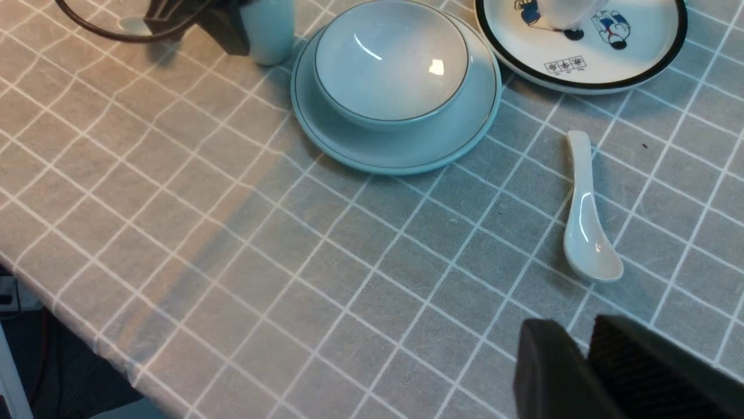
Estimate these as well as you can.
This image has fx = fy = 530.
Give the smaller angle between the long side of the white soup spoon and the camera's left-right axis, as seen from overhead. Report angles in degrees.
87°.
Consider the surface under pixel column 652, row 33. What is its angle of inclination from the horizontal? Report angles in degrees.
22°.
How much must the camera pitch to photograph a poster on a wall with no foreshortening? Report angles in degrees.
65°.
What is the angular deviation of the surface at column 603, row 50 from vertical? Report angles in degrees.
89°.
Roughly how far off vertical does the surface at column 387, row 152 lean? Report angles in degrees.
87°.
